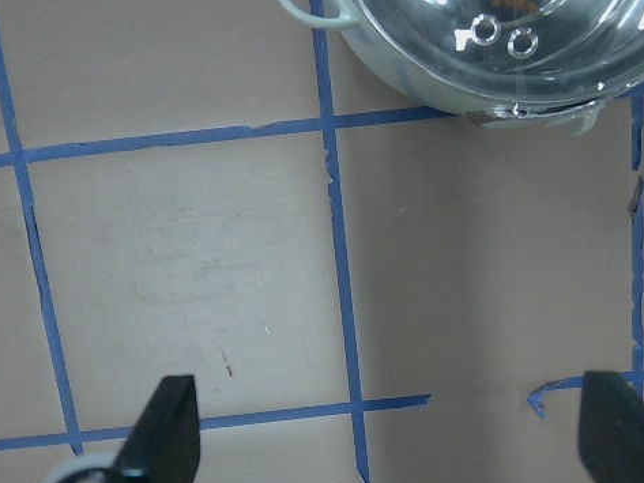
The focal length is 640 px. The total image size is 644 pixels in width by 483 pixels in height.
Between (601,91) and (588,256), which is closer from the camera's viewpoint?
(601,91)

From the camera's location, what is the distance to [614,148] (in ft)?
1.616

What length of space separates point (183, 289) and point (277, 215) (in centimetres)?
9.8

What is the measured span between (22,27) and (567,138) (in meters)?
0.420

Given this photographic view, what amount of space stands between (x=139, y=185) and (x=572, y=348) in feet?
1.238

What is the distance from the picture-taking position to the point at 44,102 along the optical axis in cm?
48.7

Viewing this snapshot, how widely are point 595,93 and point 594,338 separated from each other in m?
0.250

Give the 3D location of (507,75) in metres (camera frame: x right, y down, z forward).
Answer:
(0.104, -0.094, 0.355)

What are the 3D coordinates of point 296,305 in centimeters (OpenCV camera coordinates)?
(-2.1, 5.2, 52.1)

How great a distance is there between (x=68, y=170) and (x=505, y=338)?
375 mm

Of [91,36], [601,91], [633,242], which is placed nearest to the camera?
[601,91]

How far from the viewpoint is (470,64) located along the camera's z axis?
0.355 metres

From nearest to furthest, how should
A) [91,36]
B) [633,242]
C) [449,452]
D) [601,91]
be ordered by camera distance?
[601,91] < [91,36] < [633,242] < [449,452]

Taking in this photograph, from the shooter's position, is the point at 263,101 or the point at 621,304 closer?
the point at 263,101

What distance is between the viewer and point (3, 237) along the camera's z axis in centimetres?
50.9

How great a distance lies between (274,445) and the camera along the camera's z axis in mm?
548

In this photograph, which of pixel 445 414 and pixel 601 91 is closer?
pixel 601 91

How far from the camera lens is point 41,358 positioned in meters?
0.531

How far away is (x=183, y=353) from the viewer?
53.1 centimetres

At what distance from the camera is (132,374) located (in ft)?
1.754

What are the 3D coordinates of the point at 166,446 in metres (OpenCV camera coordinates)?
(-0.029, 0.038, 0.120)

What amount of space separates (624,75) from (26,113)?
1.367ft

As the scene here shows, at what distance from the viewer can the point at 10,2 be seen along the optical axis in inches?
18.57
